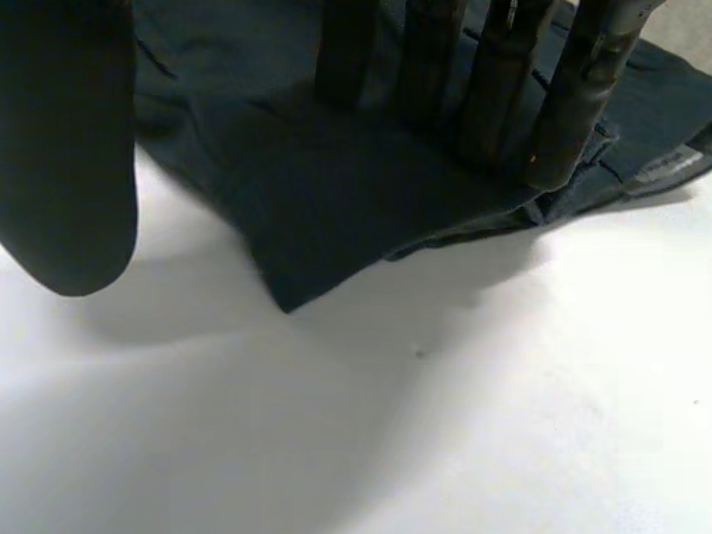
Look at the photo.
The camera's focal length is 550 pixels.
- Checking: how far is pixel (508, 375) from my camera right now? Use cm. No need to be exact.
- approx. 17 centimetres
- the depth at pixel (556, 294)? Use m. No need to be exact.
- approx. 0.21 metres
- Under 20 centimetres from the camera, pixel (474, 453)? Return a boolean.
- true
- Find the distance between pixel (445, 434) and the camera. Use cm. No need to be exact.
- approx. 14 centimetres
